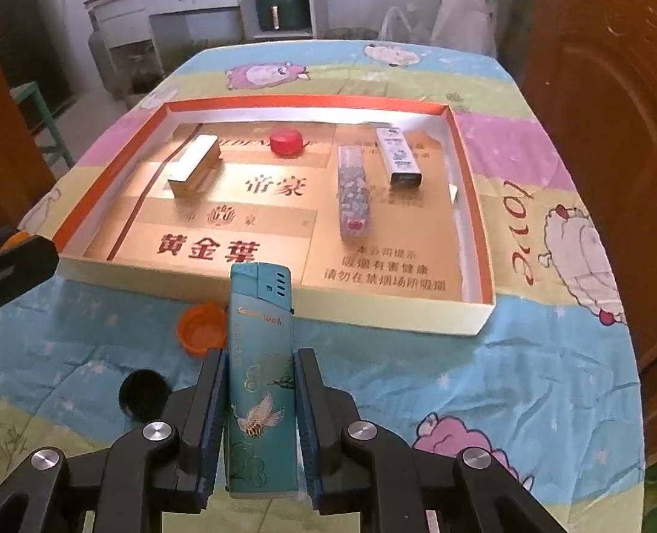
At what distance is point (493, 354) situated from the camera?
7.91 inches

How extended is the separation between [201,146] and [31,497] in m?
0.299

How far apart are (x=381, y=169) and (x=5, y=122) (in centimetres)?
36.8

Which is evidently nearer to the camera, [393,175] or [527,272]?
[527,272]

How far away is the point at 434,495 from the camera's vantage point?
6.9 centimetres

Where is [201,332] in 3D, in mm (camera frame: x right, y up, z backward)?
(-73, -39, -205)

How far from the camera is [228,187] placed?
0.290 m

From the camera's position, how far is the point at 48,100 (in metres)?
1.962

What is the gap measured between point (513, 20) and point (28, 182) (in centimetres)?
169.4

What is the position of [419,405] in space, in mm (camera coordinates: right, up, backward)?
(50, -72, -184)

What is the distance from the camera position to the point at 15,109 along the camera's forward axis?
25.4cm

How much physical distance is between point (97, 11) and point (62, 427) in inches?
83.25

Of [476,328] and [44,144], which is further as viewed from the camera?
[44,144]

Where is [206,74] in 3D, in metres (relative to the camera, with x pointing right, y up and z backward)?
(-0.177, 0.297, -0.496)

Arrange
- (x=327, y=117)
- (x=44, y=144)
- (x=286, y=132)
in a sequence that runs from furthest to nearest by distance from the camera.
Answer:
(x=44, y=144) → (x=327, y=117) → (x=286, y=132)

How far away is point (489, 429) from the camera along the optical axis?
173mm

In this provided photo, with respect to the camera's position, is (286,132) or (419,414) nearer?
(419,414)

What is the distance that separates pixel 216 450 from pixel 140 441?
2.0cm

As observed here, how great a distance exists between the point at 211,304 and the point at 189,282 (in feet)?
0.061

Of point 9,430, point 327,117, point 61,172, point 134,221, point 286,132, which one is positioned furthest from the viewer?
point 61,172

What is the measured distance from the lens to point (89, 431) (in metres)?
0.169

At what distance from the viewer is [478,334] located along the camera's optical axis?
20.8cm

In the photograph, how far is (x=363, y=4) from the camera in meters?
1.637
